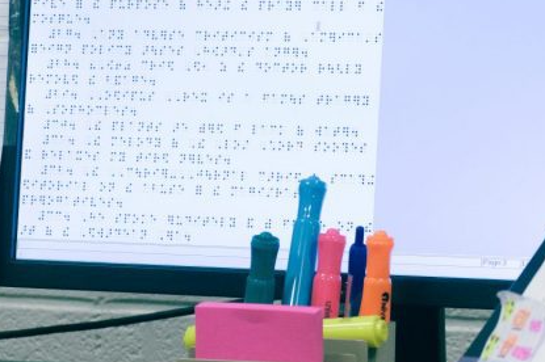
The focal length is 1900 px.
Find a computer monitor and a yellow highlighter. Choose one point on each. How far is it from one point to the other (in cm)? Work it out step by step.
Computer monitor: pixel (335, 54), depth ~ 128.7 cm
Yellow highlighter: pixel (335, 329), depth ~ 117.2 cm
Gap across the image ~ 17.7 cm
Depth gap = 128.7 - 117.2 = 11.5 cm
Straight-line distance = sqrt(gap across the image**2 + depth gap**2) = sqrt(17.7**2 + 11.5**2) = 21.1 cm
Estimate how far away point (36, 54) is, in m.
1.337
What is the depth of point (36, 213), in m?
1.324
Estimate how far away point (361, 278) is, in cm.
123.7
